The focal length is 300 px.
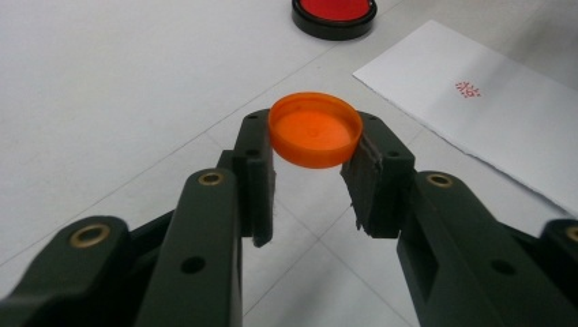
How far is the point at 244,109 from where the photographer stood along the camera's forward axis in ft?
0.620

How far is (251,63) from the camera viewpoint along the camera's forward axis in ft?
0.700

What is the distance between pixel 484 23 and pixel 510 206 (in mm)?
179

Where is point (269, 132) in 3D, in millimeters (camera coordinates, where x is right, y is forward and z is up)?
(-6, 84, 9)

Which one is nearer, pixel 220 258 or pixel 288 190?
pixel 220 258

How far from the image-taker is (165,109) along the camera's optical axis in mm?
186

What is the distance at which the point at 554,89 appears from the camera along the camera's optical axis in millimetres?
209

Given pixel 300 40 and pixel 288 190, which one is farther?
pixel 300 40

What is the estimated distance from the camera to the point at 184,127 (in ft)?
0.588

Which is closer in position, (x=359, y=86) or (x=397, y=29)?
(x=359, y=86)

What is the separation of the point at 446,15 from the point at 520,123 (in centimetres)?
12.4

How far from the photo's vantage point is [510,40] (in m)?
0.241

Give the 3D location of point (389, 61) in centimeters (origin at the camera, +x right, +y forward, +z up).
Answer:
(7.4, 21.9, 7.6)

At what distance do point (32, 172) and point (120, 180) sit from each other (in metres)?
0.048

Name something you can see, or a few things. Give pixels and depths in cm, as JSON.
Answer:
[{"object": "paper", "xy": [491, 116], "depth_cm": 19.3}, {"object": "orange cap", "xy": [314, 128], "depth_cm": 8.0}]

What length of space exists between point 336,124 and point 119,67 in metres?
0.189

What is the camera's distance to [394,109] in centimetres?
19.4

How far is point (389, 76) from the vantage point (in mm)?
210
